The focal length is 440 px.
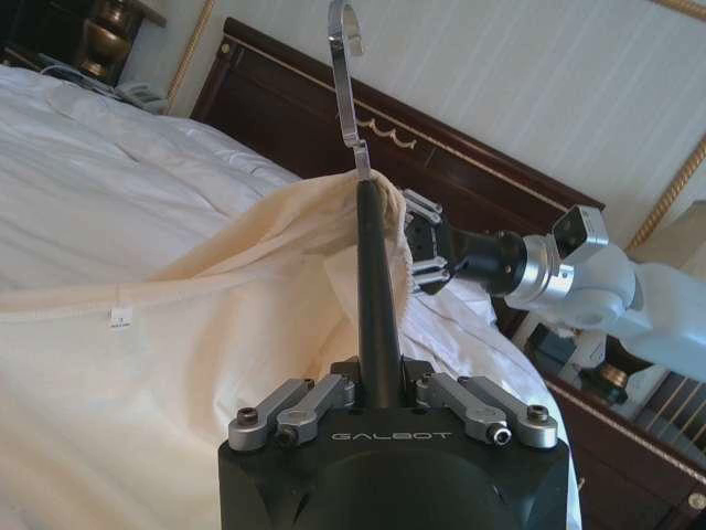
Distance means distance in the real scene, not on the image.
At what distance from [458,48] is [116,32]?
5.488ft

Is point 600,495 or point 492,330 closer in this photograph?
point 492,330

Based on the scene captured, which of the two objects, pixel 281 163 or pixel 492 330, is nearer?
pixel 492 330

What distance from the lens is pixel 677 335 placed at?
1.493ft

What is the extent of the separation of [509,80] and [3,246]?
75.08 inches

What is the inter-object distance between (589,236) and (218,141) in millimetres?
1749

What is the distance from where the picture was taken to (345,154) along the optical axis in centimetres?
203.5

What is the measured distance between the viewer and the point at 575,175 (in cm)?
180.0

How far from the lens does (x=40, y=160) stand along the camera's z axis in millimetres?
723

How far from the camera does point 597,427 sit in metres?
1.403

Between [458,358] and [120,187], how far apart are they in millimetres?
738

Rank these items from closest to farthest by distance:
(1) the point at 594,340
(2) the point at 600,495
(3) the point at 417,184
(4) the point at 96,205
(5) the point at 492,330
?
1. (4) the point at 96,205
2. (5) the point at 492,330
3. (2) the point at 600,495
4. (1) the point at 594,340
5. (3) the point at 417,184

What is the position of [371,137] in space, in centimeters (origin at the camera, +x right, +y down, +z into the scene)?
(7.1, -61.1, 199.1)

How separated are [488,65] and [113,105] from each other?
4.845 feet

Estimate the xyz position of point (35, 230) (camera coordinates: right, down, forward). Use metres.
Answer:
(-0.380, -0.049, 0.512)

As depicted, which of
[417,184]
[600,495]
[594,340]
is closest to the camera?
[600,495]

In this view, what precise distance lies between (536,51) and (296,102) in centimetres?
108.5

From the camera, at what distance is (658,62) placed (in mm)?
1694

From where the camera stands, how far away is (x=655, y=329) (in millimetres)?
464

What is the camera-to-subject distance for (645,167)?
172.8cm

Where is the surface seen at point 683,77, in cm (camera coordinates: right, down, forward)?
(126.9, -74.9, 167.5)

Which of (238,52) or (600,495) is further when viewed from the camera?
(238,52)

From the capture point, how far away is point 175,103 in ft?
7.663
